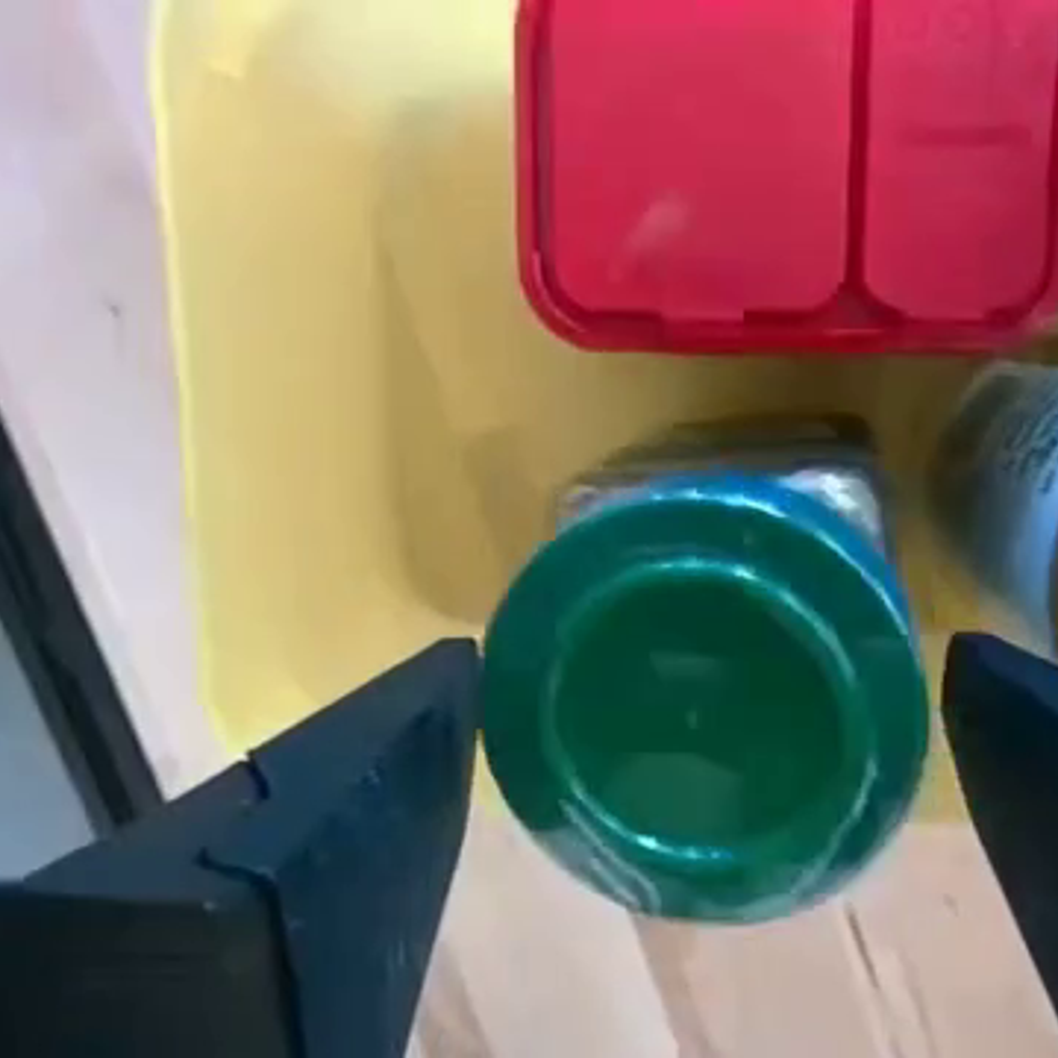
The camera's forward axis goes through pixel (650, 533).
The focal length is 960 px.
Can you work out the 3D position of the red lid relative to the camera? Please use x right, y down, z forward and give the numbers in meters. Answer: 0.019, -0.041, 0.111
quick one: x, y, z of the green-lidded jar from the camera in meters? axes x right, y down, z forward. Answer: 0.006, 0.019, 0.096
